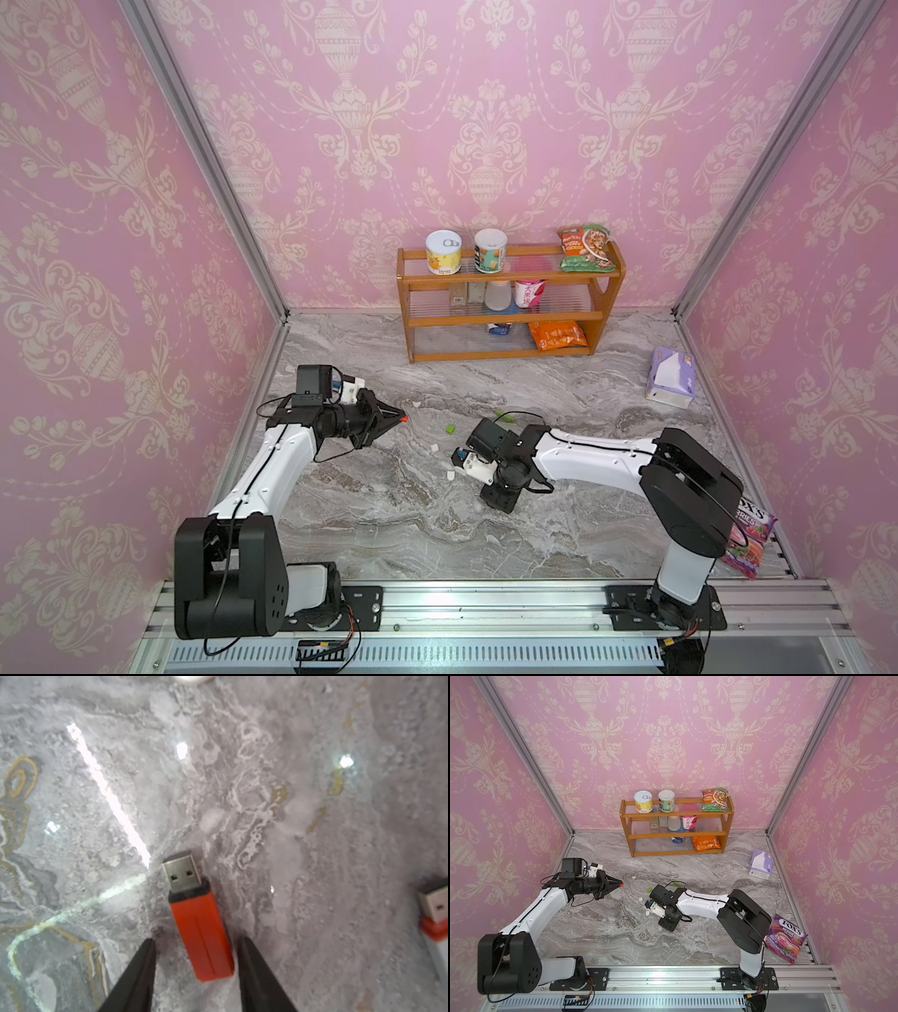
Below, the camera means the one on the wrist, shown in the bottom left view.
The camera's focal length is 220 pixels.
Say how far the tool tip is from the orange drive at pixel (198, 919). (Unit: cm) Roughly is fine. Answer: 2
